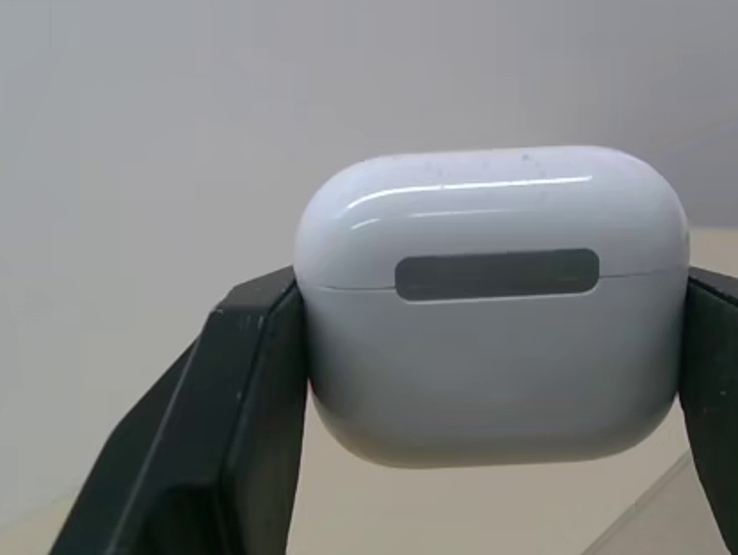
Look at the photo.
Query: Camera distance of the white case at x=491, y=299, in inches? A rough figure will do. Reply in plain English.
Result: The z-distance from the camera to the white case at x=491, y=299 is 3 in.
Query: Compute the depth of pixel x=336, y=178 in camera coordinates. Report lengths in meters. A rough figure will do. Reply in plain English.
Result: The z-distance from the camera to pixel x=336, y=178 is 0.09 m.
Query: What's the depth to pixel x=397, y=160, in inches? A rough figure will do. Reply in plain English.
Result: From where the picture was taken, pixel x=397, y=160 is about 3 in away.
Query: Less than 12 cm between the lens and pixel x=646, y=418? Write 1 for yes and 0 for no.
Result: 1
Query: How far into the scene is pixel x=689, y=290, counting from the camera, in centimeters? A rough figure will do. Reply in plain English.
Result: The range from the camera to pixel x=689, y=290 is 9 cm.
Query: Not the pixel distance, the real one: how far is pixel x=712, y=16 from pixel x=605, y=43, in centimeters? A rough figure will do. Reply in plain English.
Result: Measured point to point, pixel x=712, y=16 and pixel x=605, y=43 are 18 cm apart.
